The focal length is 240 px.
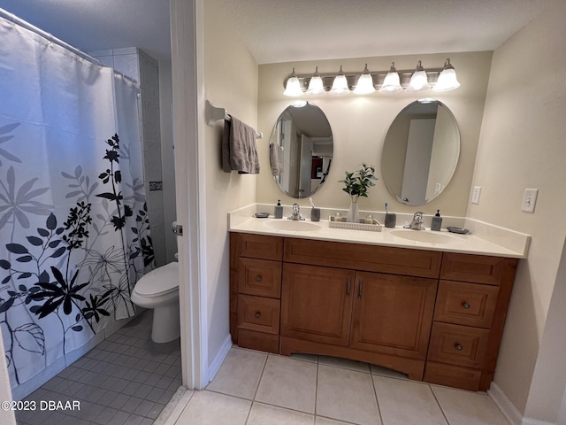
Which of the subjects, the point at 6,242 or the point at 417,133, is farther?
the point at 417,133

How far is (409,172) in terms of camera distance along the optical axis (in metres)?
1.86

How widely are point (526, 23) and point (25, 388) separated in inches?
133

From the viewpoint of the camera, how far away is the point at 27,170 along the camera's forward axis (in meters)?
1.27

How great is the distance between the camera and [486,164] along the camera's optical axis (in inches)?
64.4

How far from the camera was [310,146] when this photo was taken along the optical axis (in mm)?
1982

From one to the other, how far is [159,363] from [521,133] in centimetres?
256

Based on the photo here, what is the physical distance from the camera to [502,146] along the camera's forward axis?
4.92ft

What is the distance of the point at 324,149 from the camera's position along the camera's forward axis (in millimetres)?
1964

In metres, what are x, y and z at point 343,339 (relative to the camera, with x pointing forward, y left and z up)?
(1.56, -0.39, -0.82)

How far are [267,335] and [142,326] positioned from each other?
1.04 m

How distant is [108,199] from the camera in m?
1.73

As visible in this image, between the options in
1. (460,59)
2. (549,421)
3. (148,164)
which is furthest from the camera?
(148,164)

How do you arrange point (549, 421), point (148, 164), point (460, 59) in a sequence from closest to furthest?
1. point (549, 421)
2. point (460, 59)
3. point (148, 164)

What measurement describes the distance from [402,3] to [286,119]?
999 millimetres

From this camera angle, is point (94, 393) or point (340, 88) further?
point (340, 88)

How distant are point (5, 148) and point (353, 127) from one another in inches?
81.4

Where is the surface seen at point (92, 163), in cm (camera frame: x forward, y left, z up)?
(161, 127, 33)

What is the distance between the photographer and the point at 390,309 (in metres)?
1.48

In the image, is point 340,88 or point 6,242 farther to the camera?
point 340,88

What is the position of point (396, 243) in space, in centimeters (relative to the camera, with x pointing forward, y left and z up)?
(140, -66, -18)

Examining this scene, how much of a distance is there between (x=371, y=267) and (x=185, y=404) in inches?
50.1

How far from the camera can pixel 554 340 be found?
45.2 inches
